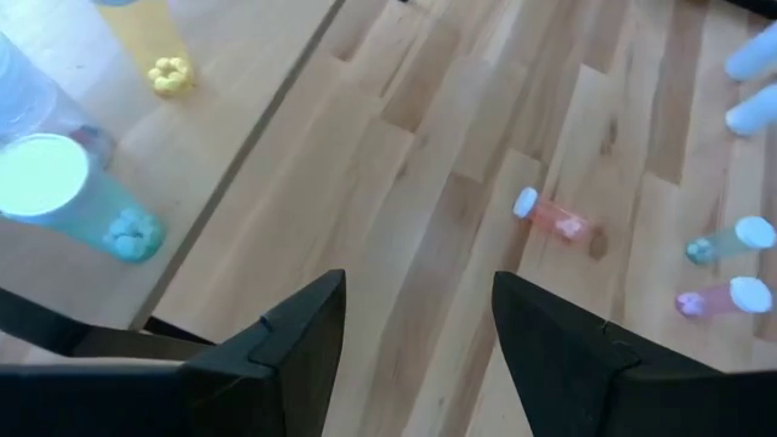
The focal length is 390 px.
| TCP correction for the labelled bottle near (39, 109) | left: 0.134 m, up: 0.046 m |
| TCP approach offset of the pink bottle near (549, 216) | 0.246 m |
| fingertip-to-small bottle near (750, 236) distance | 0.348 m |
